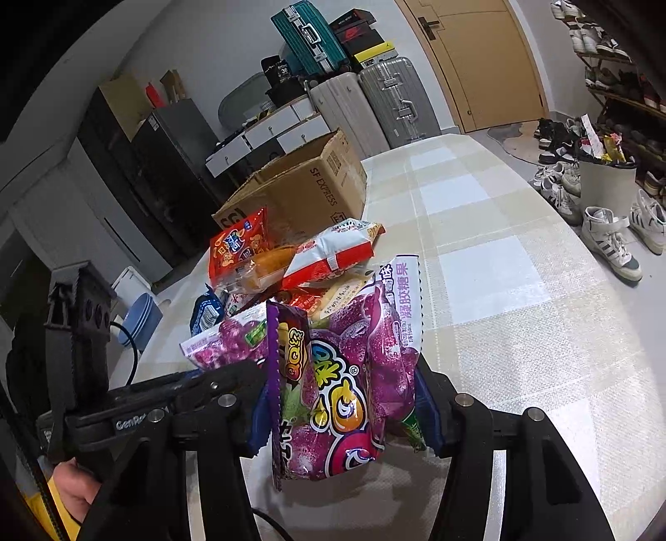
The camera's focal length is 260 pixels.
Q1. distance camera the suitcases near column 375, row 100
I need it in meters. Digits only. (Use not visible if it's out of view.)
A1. 1.36

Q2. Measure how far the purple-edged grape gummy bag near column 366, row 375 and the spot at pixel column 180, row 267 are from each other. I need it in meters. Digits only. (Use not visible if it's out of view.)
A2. 3.46

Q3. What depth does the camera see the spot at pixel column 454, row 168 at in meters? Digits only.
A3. 0.35

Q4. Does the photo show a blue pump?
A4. nope

